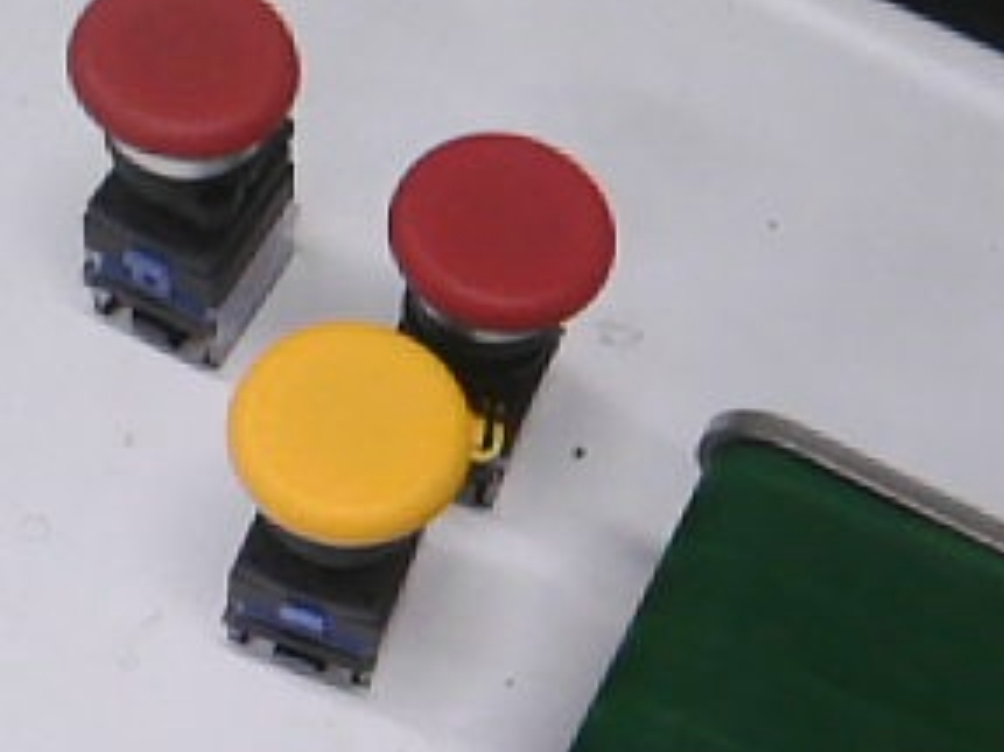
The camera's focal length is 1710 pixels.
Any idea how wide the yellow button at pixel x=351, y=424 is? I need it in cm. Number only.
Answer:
3.7
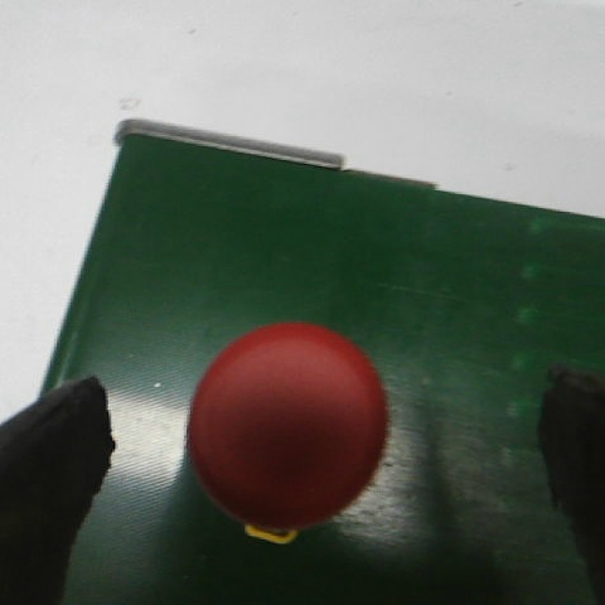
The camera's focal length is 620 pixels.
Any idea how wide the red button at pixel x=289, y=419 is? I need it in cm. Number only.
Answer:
4.1
